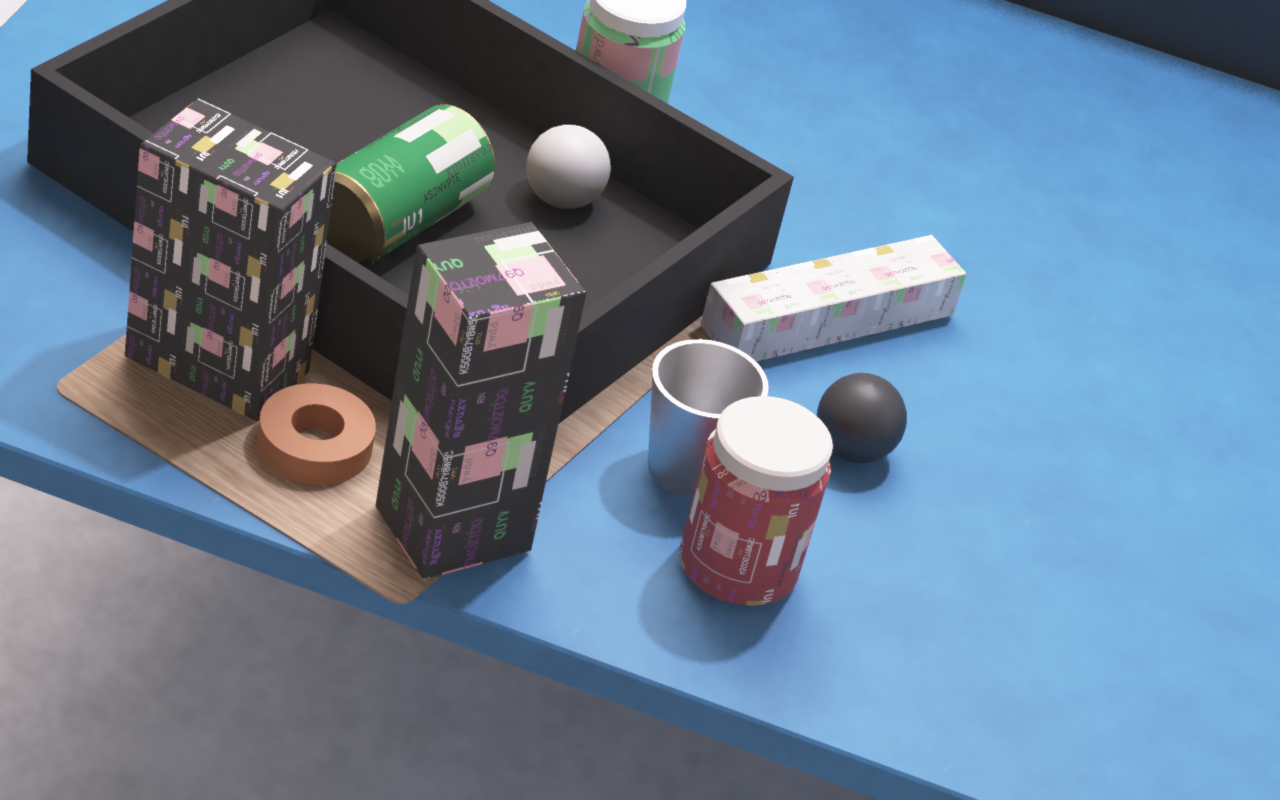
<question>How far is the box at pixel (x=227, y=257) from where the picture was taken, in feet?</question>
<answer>5.2</answer>
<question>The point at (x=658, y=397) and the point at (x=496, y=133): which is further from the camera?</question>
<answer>point at (x=496, y=133)</answer>
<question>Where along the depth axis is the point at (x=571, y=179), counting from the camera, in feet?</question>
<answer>6.0</answer>
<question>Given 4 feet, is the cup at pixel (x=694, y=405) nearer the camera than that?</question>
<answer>no</answer>
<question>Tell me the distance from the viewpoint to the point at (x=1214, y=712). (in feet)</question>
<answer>5.3</answer>
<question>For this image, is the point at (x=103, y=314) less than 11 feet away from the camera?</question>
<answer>yes</answer>
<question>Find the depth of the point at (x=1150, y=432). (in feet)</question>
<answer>5.9</answer>
